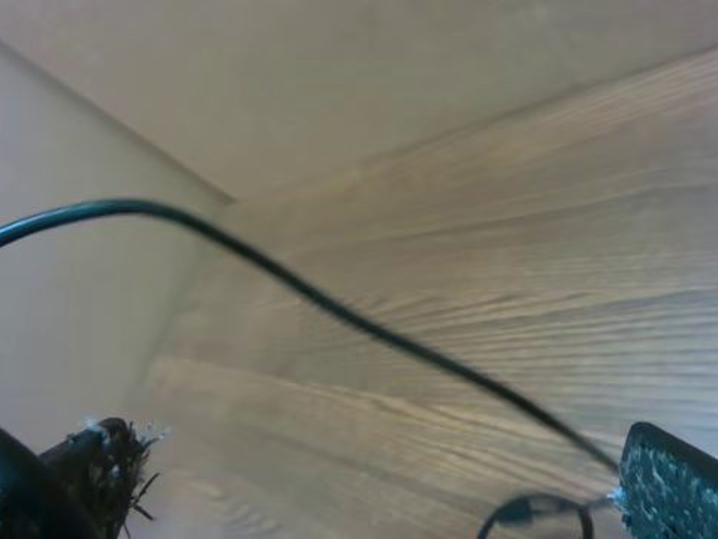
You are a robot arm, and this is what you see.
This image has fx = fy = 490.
Q: Give the depth of pixel <272, 187> relative to the camera. Give it in cm.
A: 104.0 centimetres.
Q: Compute the depth of pixel <53, 384> in camera coordinates. Give it in cm.
A: 96.7 centimetres.
Q: how far away is pixel <53, 384> from pixel <278, 159>
Give it in cm.
A: 61.5 centimetres.
Q: What's the distance from my viewpoint to pixel <237, 101>? Give it in cm.
A: 80.7 centimetres.
Q: Compared with pixel <338, 482>, is pixel <278, 159> farther from the camera?
A: Yes.
